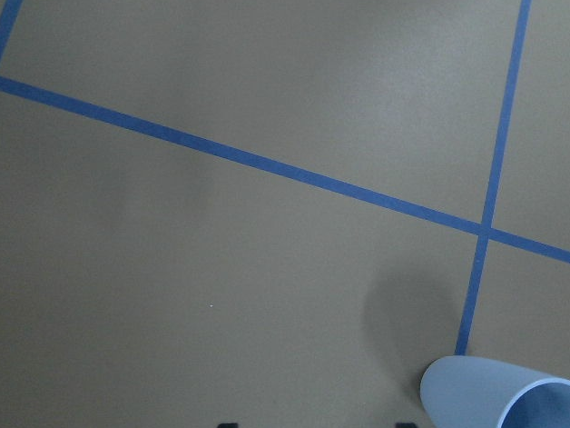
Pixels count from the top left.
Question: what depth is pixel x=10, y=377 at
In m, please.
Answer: around 0.282m

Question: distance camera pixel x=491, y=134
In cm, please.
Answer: around 36.8cm

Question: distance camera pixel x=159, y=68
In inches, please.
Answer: around 12.4in

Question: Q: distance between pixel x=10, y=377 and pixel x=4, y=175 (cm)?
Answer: around 13.7cm

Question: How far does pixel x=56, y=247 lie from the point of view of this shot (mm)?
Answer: around 294mm

